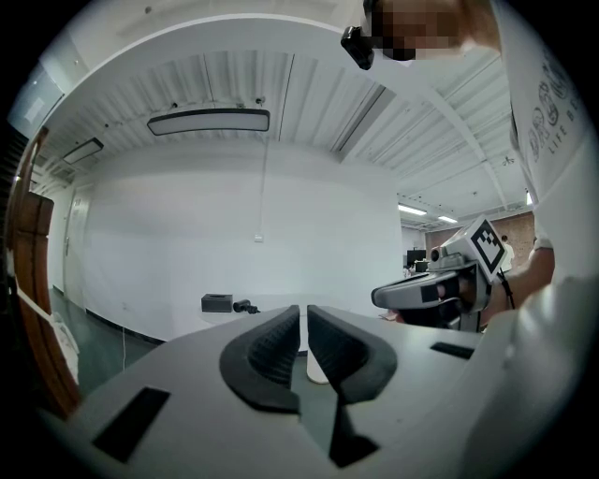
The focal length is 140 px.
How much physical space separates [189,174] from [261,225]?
106.9 cm

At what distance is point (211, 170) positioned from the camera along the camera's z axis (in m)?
1.37

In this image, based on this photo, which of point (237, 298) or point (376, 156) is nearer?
point (237, 298)

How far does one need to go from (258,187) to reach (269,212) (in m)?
0.31

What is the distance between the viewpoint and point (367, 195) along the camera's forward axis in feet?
5.80

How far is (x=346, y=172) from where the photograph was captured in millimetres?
1741

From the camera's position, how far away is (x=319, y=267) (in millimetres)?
1484

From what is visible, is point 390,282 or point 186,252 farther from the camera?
point 390,282

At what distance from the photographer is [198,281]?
120.8 centimetres

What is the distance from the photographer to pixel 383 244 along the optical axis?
1.72 metres

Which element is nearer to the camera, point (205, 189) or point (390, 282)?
point (205, 189)

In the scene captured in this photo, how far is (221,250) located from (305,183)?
1169 mm

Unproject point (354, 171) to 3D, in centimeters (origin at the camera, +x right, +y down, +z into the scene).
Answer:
(76.9, -91.3, 177.3)

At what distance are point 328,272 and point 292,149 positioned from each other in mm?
1560

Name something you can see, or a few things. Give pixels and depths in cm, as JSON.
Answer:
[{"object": "table", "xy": [268, 305], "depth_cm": 105.7}]

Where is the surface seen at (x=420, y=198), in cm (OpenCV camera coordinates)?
(307.0, -97.9, 283.5)

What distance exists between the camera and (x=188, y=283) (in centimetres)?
118.1

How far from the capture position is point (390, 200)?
1.86m
